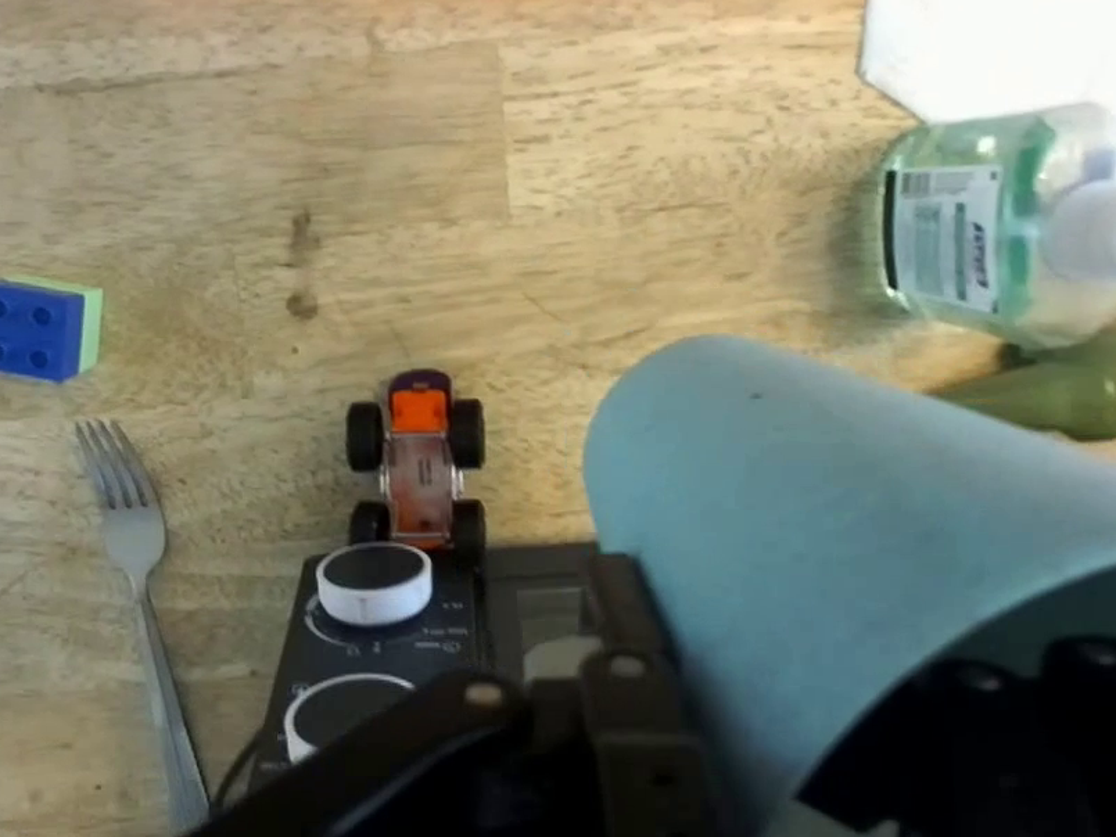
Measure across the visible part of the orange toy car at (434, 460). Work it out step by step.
Actual size ~ 5.2 cm
Edge pixels: (348, 460), (483, 460)
Apparent size = 483 - 348 = 135 px
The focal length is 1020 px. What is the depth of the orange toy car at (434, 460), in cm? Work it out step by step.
Distance from the camera = focal length * actual size / apparent size = 1020 * 5.2 / 135 = 39.3 cm
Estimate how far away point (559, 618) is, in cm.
37.4
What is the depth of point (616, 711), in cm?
11.8
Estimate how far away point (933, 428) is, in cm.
13.9
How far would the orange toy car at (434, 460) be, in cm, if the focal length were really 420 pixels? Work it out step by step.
Distance from the camera = focal length * actual size / apparent size = 420 * 5.2 / 135 = 16.2 cm
